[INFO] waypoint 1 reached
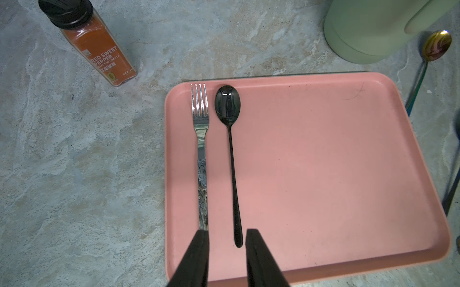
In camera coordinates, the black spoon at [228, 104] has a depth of 0.24 m.
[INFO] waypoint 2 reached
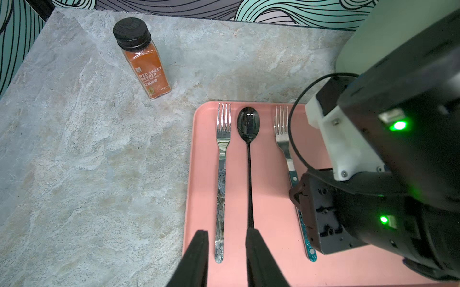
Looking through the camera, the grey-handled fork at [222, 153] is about 0.26 m away.
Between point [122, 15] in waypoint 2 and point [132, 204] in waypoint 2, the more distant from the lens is point [122, 15] in waypoint 2.
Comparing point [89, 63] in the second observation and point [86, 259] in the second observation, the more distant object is point [89, 63] in the second observation.
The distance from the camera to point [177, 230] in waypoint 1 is 0.21 m.
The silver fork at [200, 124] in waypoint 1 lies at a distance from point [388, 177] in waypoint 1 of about 0.29 m.
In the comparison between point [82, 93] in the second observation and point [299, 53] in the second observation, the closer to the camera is point [82, 93] in the second observation.
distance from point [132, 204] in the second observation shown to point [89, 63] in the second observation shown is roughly 0.28 m
